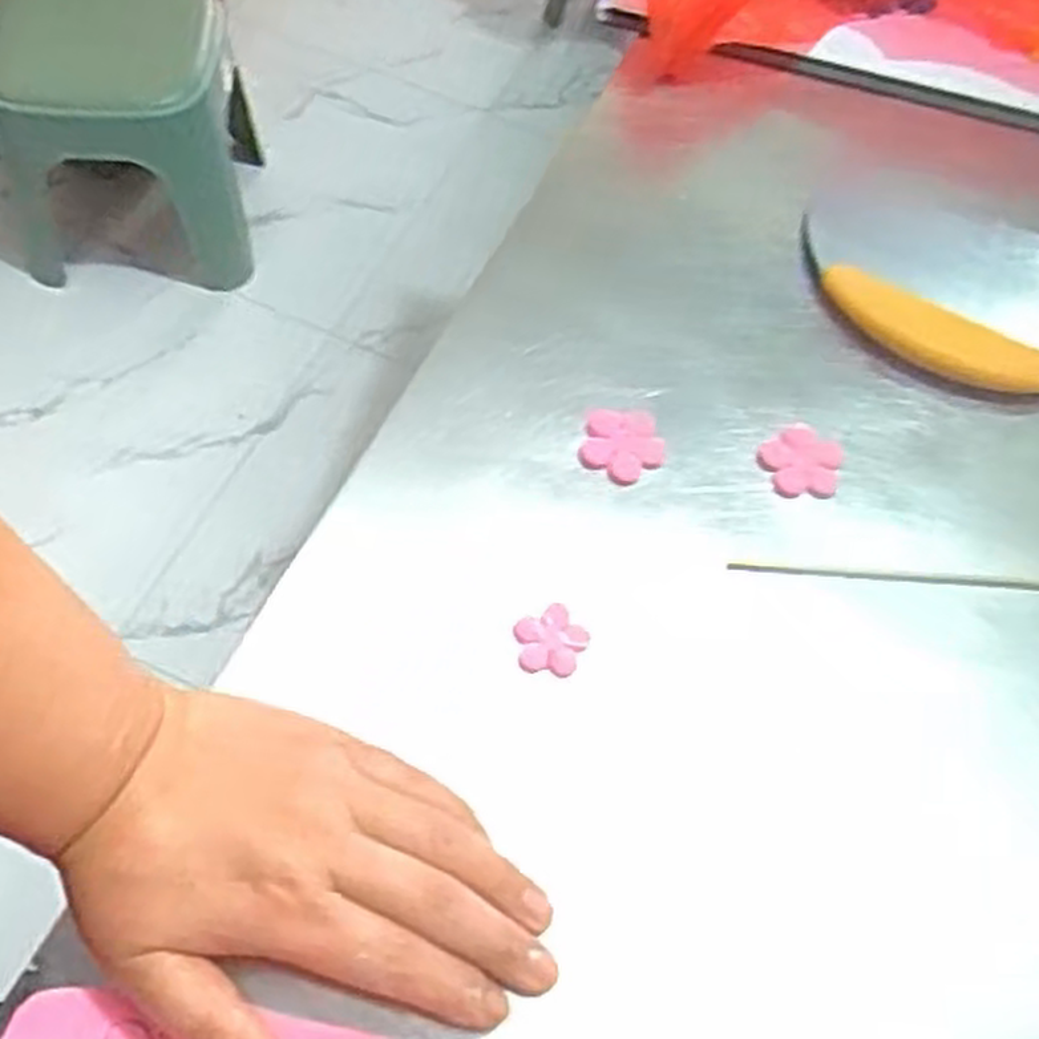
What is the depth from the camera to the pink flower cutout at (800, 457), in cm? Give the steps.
Edges: (755, 460), (843, 460)
Real span parallel to the image plane ≈ 3.6 cm
Span in pixels = 843 − 755 = 88 px
Focal length ≈ 1050 px
Distance = focal length × real span ÷ span in pixels = 1050 × 3.6 ÷ 88 = 43.0 cm
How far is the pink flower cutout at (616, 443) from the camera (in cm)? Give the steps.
Edges: (577, 452), (665, 452)
Real span parallel to the image plane ≈ 3.6 cm
Span in pixels = 665 − 577 = 88 px
Distance = focal length × real span ÷ span in pixels = 1050 × 3.6 ÷ 88 = 43.0 cm
